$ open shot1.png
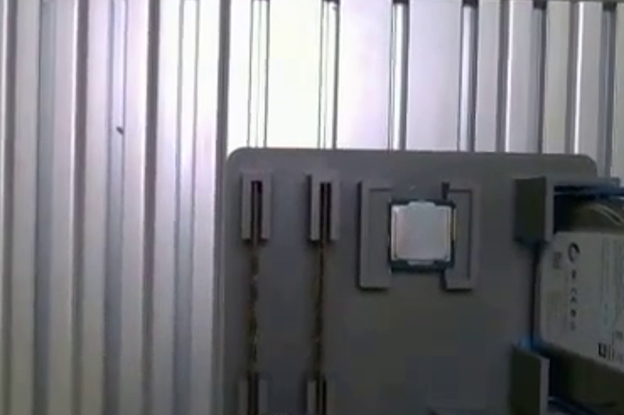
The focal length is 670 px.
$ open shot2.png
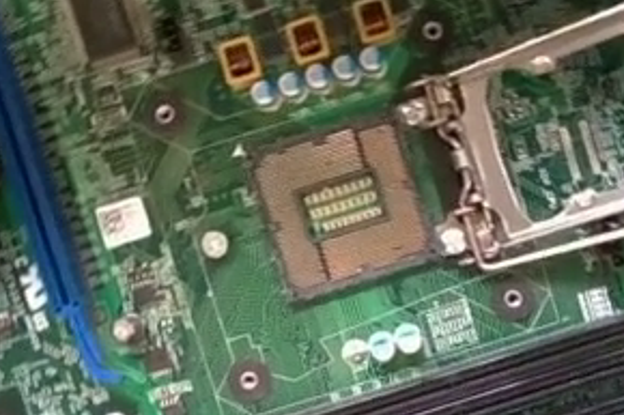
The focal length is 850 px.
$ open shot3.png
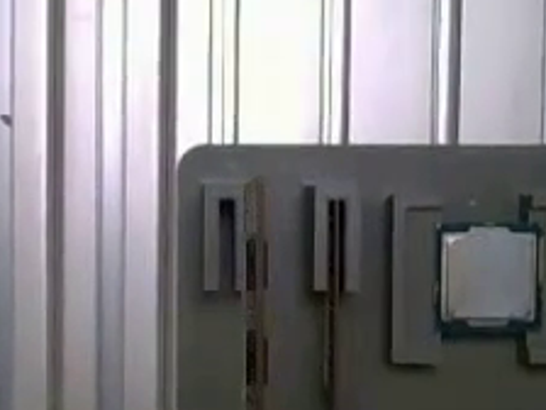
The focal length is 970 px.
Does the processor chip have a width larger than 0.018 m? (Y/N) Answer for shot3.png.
Y
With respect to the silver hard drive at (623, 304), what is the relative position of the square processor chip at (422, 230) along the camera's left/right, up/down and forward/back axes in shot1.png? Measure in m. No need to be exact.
0.07 m to the left, then 0.03 m up, then 0.07 m forward
